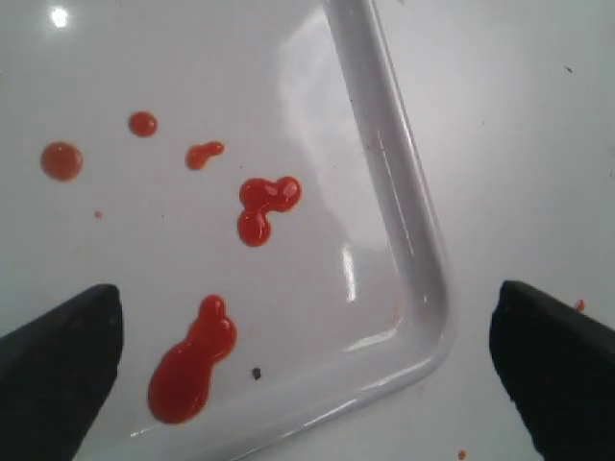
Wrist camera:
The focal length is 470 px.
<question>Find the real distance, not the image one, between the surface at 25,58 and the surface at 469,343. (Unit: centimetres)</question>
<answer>approx 19.9 cm</answer>
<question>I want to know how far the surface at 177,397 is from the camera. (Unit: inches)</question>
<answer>6.1 in, roughly.</answer>
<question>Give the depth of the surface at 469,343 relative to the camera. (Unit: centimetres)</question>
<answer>Estimated at 20.5 cm.</answer>
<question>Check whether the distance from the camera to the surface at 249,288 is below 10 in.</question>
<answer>yes</answer>
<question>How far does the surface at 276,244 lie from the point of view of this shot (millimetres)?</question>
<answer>The surface at 276,244 sits about 176 mm away.</answer>
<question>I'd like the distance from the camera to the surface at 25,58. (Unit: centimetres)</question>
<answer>15.5 cm.</answer>
